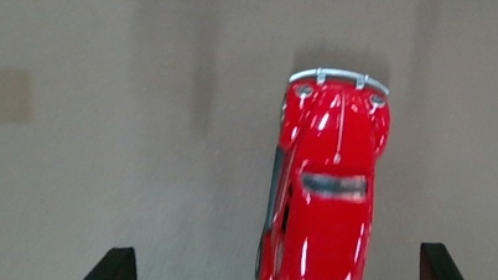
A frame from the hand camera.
How much more must the gripper move forward for its fingers to be level with the toy at (336, 110)?

33 millimetres.

To line the hand up with the toy at (336, 110), how far left or right, and how far up or down?

20 millimetres to the right, 45 millimetres up.

